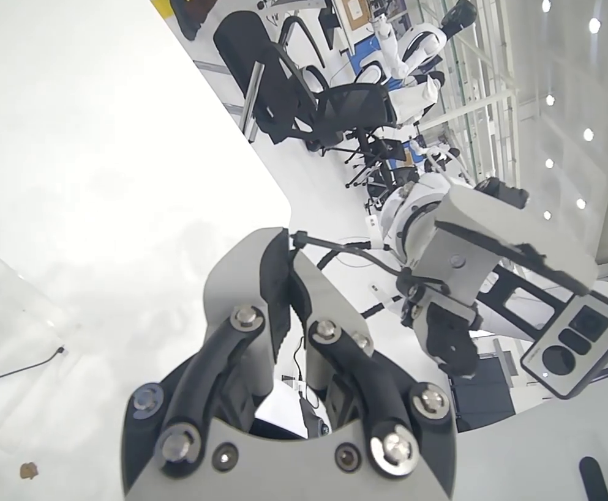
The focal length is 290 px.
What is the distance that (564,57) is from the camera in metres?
4.10

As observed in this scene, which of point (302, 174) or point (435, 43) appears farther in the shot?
point (302, 174)

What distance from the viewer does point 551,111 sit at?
15.740 ft

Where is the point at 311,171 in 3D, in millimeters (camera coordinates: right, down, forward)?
(77, -806, 2997)

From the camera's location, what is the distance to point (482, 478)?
0.39 m

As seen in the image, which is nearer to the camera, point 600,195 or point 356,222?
point 356,222

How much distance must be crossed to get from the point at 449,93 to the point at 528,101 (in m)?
1.34

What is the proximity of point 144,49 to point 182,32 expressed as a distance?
5.736 feet

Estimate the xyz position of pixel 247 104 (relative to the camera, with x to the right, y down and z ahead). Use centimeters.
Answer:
(-20.6, -53.3, 104.6)

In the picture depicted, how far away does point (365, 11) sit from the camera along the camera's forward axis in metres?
2.14

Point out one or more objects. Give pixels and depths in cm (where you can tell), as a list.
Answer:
- brown crumb (27, 470): 18.8 cm
- zip tie (332, 246)

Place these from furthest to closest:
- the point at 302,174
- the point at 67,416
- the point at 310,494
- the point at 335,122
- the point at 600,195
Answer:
1. the point at 600,195
2. the point at 302,174
3. the point at 335,122
4. the point at 67,416
5. the point at 310,494

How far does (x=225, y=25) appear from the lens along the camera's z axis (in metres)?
0.99

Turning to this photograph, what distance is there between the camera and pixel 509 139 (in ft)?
17.84

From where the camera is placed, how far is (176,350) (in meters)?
0.33

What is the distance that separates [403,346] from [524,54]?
5155 millimetres

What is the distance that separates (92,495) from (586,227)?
6872 mm

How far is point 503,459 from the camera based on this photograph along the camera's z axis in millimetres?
385
